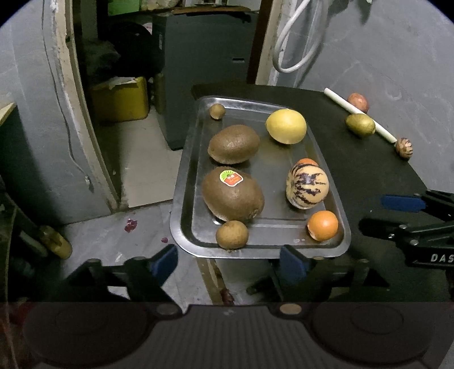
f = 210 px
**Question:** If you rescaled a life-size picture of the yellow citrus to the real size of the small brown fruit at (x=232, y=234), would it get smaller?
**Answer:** yes

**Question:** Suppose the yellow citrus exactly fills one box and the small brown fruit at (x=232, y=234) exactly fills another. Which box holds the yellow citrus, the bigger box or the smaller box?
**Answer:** the bigger box

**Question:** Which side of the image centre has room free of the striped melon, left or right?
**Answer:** left

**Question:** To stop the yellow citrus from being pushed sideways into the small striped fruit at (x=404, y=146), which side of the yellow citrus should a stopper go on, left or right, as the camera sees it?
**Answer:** right

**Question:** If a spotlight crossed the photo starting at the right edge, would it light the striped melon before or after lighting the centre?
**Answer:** before

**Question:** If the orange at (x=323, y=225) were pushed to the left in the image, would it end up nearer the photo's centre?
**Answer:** yes

